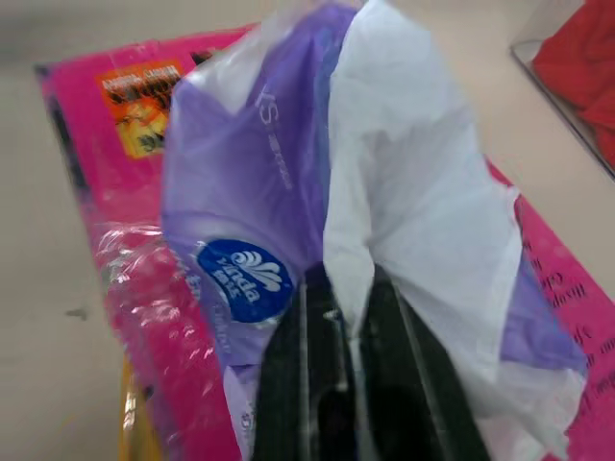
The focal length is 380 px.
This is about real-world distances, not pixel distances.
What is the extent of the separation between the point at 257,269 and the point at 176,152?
39 mm

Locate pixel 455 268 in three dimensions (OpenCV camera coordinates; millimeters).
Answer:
(42, 10, 102)

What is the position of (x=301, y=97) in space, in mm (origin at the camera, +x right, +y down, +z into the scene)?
(0, -36, 101)

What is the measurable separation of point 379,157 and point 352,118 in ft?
0.039

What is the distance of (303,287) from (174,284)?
0.054 metres

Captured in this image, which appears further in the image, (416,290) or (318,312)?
(416,290)

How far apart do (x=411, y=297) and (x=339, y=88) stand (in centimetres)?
5.7

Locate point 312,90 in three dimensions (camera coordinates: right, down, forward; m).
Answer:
(0.003, -0.038, 0.101)

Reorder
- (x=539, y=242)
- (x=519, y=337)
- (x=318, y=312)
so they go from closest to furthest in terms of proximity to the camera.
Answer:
1. (x=318, y=312)
2. (x=519, y=337)
3. (x=539, y=242)

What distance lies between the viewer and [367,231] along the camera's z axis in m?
0.083

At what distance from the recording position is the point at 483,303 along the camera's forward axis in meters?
0.097

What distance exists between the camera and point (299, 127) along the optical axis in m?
0.102

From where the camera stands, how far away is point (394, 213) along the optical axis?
0.104m

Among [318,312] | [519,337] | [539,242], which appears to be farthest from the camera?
[539,242]

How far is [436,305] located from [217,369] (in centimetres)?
6.5

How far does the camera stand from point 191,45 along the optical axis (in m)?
0.165

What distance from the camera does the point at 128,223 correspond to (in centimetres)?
12.5

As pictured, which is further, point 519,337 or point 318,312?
point 519,337

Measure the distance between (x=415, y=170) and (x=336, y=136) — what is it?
0.092 feet

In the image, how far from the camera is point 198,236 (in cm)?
10.4

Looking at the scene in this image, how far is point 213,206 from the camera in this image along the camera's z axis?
0.103m

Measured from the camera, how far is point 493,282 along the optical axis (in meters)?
0.099
